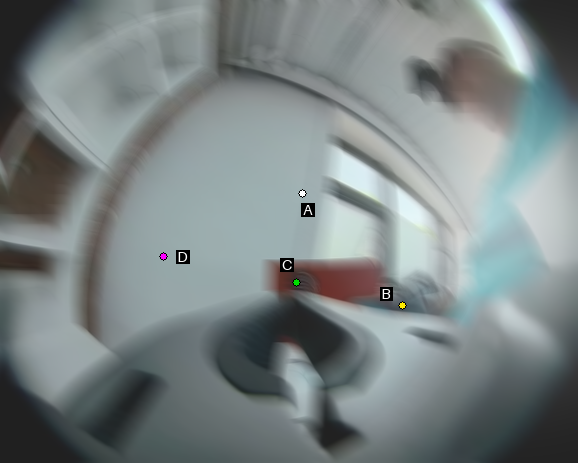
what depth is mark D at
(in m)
0.472 m
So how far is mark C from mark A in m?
0.562 m
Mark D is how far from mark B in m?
0.834 m
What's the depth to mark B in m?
0.208 m
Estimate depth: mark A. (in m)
0.727 m
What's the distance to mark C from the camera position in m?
0.256 m
